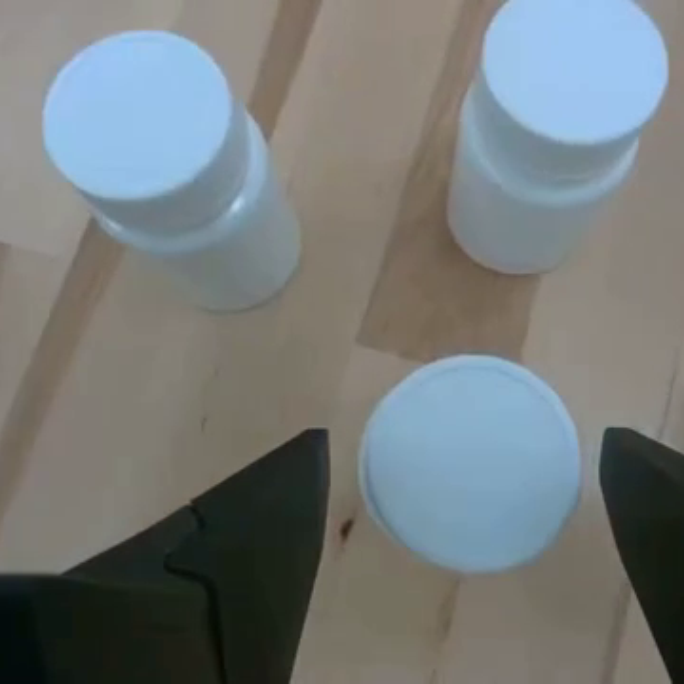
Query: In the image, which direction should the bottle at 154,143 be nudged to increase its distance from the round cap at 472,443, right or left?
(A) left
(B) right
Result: (A)
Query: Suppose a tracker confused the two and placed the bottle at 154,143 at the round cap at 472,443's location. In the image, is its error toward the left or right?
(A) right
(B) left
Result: (A)
